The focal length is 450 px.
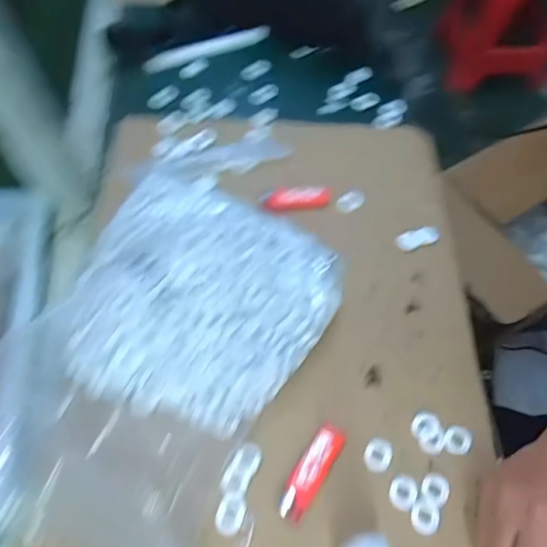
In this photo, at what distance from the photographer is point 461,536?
0.386 meters

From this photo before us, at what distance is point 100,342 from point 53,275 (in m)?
0.109

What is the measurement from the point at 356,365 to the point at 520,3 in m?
1.478

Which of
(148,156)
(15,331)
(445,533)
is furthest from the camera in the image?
(148,156)

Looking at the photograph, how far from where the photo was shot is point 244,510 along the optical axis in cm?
38.2

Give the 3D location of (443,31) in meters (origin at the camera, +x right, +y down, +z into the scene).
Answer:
(0.547, -0.778, 1.451)

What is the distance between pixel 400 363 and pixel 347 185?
0.727ft

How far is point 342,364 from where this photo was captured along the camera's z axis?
17.93 inches

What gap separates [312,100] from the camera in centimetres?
65.5

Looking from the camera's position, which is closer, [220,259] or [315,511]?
[315,511]

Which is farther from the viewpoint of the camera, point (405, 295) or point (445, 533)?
point (405, 295)

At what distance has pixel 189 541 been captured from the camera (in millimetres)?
367

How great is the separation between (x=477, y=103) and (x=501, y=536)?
164.3 cm

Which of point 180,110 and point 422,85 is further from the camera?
point 422,85

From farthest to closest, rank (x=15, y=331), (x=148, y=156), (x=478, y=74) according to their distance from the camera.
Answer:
(x=478, y=74) → (x=148, y=156) → (x=15, y=331)

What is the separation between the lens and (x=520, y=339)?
1228 mm

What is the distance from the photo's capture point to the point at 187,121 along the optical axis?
1.938ft

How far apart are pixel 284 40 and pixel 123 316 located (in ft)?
1.684

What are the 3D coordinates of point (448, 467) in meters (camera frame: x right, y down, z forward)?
(0.159, 0.176, 0.409)

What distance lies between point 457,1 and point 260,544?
60.42 inches

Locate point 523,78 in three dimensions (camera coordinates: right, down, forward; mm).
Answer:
(888, -692, 1598)

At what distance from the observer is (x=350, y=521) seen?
0.390 m

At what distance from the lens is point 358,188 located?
54.5cm
